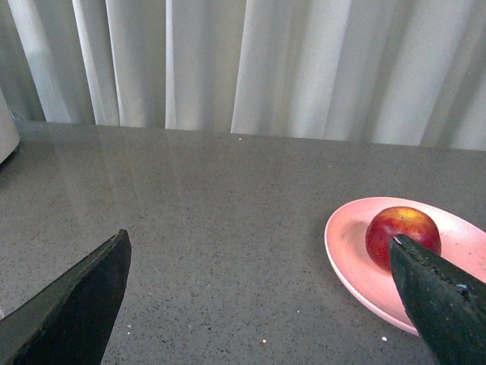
In the left-right direction, the apple is displaced from the claw by 7.9 inches to the right.
The approach depth from the fingertips to the apple is about 8.4 inches.
